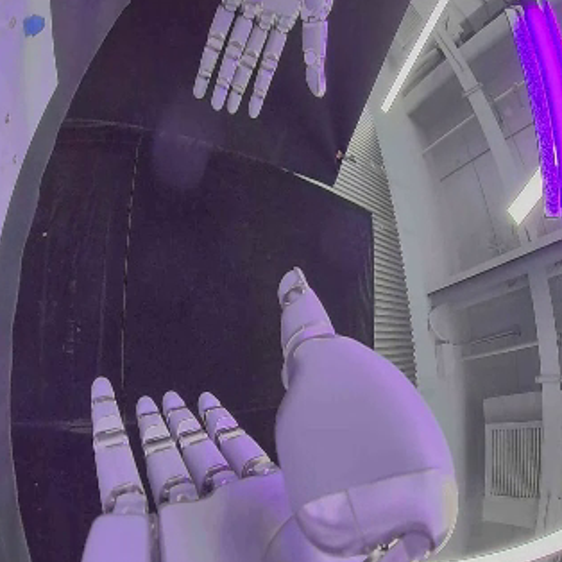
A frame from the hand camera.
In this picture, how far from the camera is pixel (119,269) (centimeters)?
Around 65.1 cm
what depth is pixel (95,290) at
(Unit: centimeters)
Around 60.2 cm
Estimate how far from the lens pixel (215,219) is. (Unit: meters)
Around 0.832 m
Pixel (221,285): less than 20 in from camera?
No
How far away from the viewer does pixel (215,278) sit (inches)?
Around 31.3 in
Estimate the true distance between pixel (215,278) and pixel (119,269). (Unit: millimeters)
Around 315 mm
